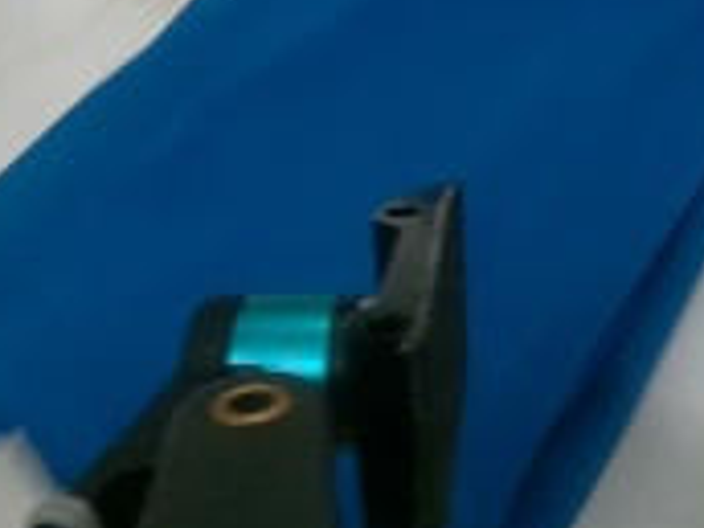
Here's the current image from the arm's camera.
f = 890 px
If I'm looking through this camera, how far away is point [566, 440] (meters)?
Approx. 0.141 meters
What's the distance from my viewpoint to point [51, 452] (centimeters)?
Approx. 19.4 centimeters
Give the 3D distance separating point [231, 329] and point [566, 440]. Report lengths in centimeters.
Approx. 7.3 centimeters
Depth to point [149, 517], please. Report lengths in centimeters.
Approx. 6.4 centimeters
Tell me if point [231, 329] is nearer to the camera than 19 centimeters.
Yes
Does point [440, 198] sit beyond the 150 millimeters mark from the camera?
No
